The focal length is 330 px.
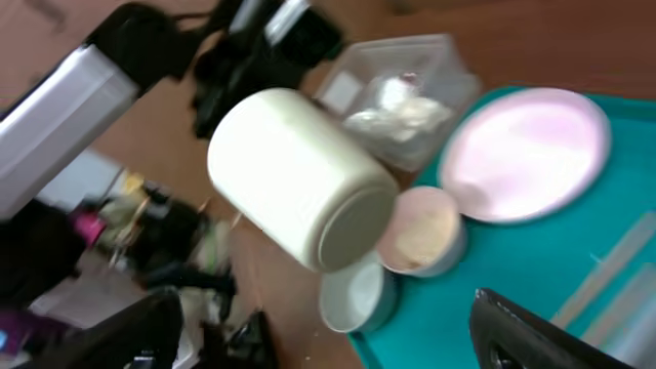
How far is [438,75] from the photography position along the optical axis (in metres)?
0.48

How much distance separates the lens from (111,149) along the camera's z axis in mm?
955

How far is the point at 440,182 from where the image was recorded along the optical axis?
485mm

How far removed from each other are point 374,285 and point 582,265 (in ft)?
0.81

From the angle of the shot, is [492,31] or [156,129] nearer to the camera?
[492,31]

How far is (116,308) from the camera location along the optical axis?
37.5 centimetres

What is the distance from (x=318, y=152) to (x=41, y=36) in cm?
104.3

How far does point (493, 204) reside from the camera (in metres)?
0.40

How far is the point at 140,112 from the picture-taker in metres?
0.94

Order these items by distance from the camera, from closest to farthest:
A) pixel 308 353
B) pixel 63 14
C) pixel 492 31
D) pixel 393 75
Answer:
1. pixel 308 353
2. pixel 492 31
3. pixel 393 75
4. pixel 63 14

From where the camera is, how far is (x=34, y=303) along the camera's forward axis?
0.33 metres

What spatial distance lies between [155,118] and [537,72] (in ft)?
3.04

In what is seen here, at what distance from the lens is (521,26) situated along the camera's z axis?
1.761ft

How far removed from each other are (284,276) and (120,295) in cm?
32.4

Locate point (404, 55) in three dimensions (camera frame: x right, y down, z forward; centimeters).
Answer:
(14.8, -23.7, 62.0)

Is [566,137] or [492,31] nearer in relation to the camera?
[566,137]

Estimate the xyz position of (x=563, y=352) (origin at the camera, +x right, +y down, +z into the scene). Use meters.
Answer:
(0.043, 0.031, 0.060)
